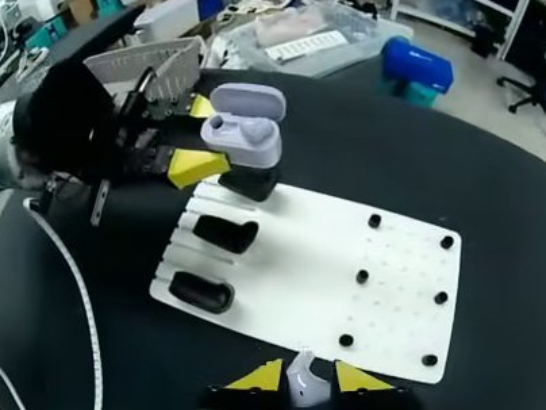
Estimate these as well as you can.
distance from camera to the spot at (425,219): 0.282 m
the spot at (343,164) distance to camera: 0.332 m
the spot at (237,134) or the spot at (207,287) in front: the spot at (237,134)
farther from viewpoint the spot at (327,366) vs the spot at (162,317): the spot at (162,317)
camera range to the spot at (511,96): 1.596 m
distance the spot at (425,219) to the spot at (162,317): 0.298 m
